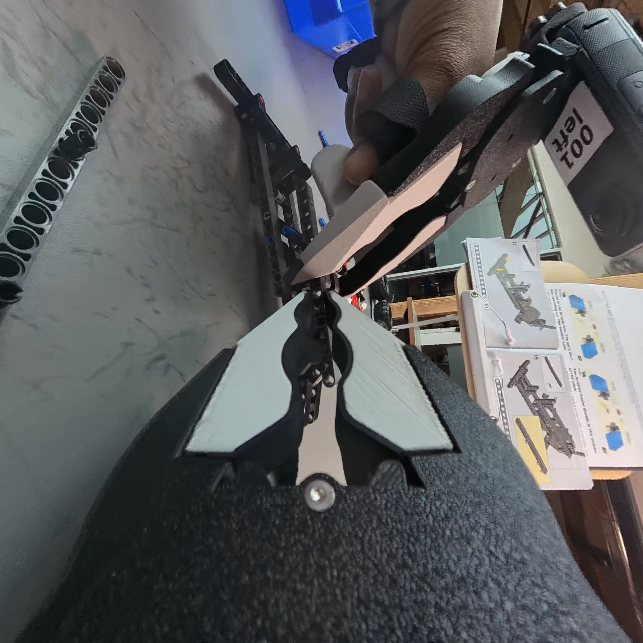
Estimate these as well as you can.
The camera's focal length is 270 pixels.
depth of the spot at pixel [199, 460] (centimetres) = 6
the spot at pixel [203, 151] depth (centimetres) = 14
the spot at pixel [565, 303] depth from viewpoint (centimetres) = 45
